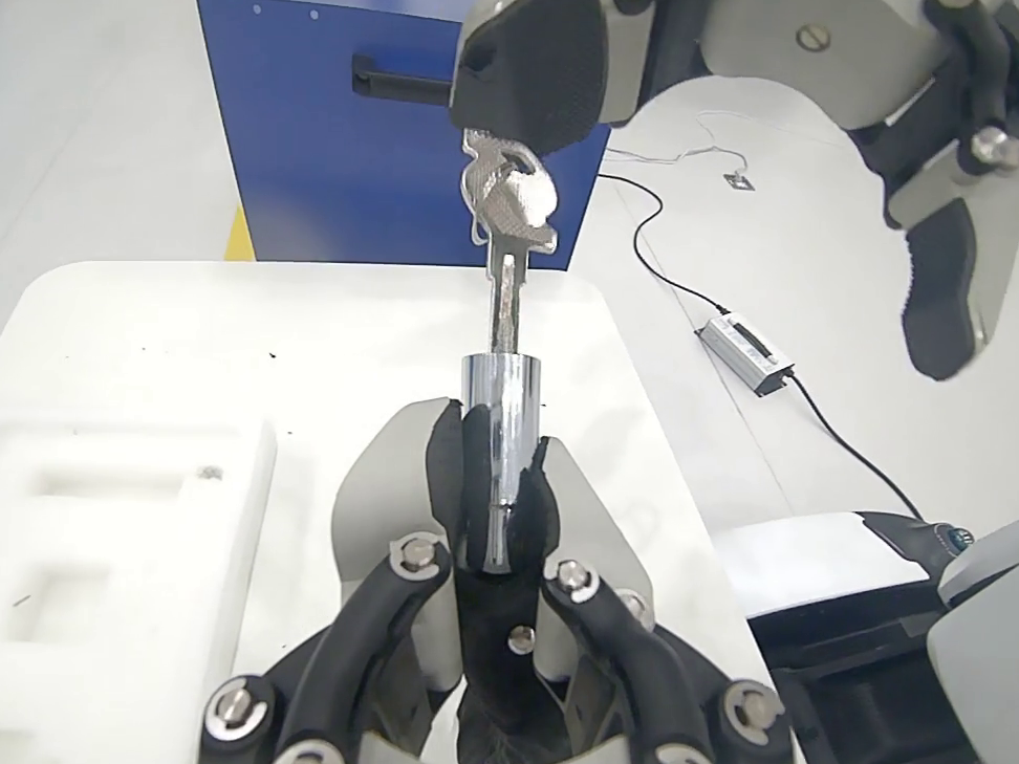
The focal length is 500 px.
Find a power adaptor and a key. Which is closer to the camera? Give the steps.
Power adaptor: at (743, 344), depth ~ 147.5 cm
Key: at (507, 201), depth ~ 12.0 cm
Depths: 12.0 < 147.5
Closer: key
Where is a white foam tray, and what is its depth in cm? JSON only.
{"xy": [16, 568], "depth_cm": 29.0}
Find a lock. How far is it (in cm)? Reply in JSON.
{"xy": [502, 433], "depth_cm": 10.8}
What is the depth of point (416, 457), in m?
0.099
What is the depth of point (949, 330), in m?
0.108
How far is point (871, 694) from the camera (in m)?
0.666
